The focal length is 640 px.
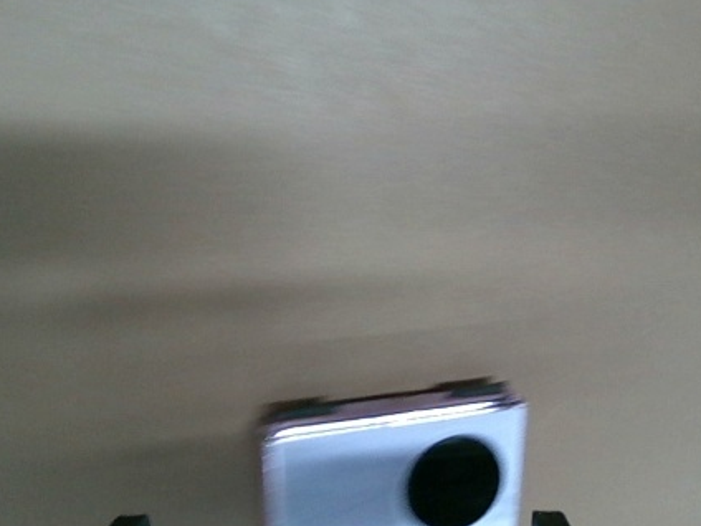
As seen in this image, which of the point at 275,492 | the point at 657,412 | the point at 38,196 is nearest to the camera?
the point at 38,196

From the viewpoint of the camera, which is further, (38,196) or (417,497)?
(417,497)

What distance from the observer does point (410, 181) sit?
6.94 inches

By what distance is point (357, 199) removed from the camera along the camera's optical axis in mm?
174

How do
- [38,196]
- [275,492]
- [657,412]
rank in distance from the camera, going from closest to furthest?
[38,196] → [275,492] → [657,412]

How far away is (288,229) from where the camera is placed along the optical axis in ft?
0.559

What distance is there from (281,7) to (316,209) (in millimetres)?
50

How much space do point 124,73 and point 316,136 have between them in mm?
47

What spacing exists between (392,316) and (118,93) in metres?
0.092

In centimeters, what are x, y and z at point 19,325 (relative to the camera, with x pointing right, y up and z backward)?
(-8.0, -1.5, -15.9)

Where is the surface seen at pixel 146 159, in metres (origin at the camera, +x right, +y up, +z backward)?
(-0.049, 0.025, -0.157)

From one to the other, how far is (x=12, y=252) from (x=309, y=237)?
0.071m

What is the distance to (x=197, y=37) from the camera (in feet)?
0.505

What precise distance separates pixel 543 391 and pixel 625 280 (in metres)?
0.045

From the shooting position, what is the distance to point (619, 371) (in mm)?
212

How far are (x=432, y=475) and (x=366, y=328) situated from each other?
4.8cm

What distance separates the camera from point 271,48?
0.159m

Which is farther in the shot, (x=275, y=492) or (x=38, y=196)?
(x=275, y=492)

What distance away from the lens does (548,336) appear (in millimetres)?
201

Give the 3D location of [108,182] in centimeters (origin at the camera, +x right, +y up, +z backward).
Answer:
(-5.8, 1.9, -15.6)

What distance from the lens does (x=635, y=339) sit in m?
0.211

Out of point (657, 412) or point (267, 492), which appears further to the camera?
point (657, 412)

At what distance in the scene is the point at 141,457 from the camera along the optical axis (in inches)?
6.89
